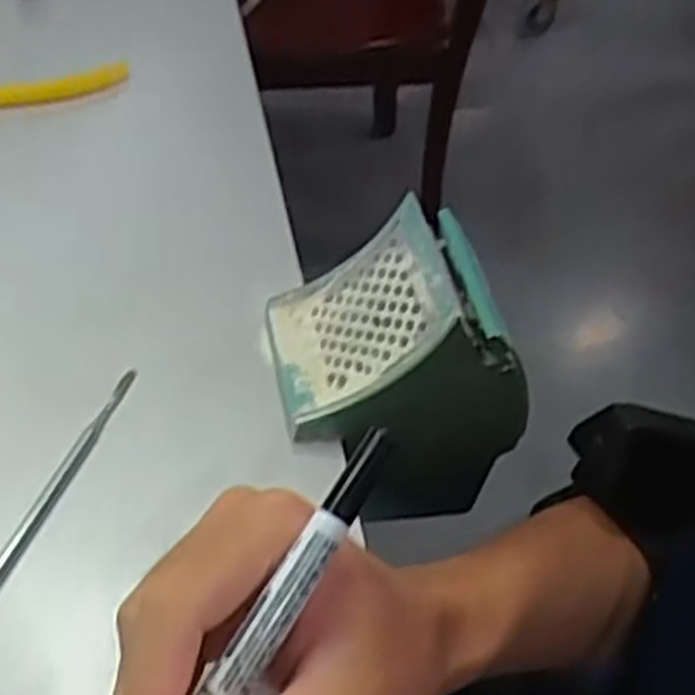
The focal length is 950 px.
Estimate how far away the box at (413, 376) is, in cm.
44.4
